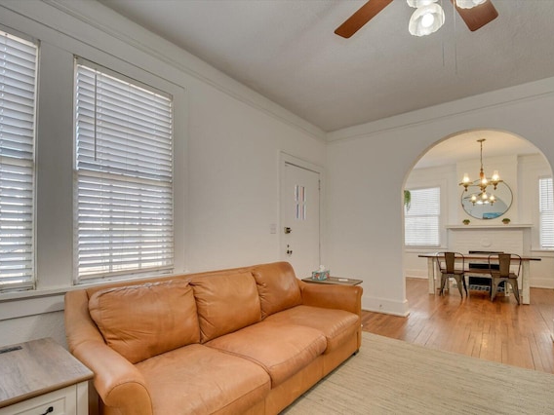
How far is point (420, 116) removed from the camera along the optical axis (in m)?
4.22

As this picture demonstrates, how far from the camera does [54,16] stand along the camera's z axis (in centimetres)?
204

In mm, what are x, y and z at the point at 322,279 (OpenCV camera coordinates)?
(548, 857, 3588)

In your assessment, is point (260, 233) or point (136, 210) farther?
point (260, 233)

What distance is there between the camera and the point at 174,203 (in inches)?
107

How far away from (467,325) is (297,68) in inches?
150

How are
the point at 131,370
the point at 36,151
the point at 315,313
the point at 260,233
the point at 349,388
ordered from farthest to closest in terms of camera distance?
1. the point at 260,233
2. the point at 315,313
3. the point at 349,388
4. the point at 36,151
5. the point at 131,370

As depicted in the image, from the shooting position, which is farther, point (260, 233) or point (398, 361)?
point (260, 233)

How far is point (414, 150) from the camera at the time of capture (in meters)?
4.28

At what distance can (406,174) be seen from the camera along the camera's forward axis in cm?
437

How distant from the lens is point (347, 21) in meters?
1.87

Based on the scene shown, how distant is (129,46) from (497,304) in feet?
20.3

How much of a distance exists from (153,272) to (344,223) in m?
3.20

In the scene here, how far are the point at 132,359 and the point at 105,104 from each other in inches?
71.4

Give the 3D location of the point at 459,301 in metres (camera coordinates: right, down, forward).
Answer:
(3.17, 1.62, 5.11)

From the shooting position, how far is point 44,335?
193 centimetres

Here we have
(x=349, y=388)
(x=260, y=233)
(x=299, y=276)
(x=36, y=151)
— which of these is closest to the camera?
(x=36, y=151)

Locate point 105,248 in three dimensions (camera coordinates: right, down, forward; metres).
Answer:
(-1.26, 0.31, 2.26)

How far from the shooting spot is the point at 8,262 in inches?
72.5

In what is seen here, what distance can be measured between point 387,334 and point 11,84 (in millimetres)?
4076

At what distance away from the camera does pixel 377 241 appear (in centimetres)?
456

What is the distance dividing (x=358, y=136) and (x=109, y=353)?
14.3ft

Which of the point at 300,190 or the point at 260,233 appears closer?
the point at 260,233
